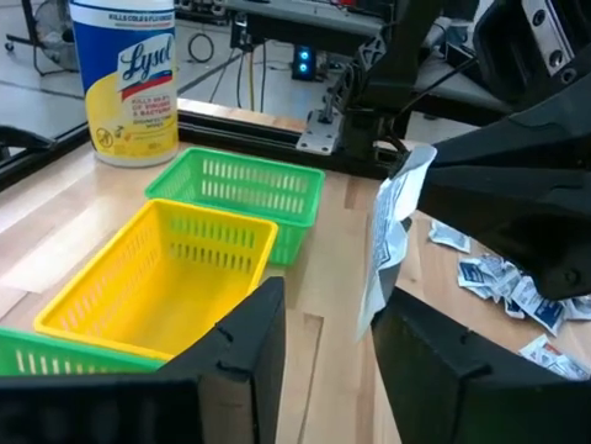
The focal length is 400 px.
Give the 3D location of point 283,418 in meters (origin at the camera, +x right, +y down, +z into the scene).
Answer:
(-0.008, 0.125, 0.252)

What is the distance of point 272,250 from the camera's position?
365mm

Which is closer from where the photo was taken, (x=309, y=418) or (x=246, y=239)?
(x=309, y=418)

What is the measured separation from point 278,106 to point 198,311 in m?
2.92

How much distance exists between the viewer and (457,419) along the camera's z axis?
0.200ft

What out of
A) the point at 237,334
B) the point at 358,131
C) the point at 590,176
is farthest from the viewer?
the point at 358,131

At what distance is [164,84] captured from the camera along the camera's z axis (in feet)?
1.54

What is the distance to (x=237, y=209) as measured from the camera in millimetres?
451

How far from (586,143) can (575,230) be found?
0.03 m

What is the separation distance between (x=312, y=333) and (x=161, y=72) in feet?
1.12

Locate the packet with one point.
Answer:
(390, 233)

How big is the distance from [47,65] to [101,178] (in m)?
3.87

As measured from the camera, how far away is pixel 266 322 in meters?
0.08

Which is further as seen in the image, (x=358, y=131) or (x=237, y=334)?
(x=358, y=131)

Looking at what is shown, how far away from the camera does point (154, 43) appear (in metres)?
0.44

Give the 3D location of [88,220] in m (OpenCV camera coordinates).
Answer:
(-0.208, -0.002, 0.398)

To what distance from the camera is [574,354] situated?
0.33 metres

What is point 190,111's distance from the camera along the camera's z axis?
2.087 feet
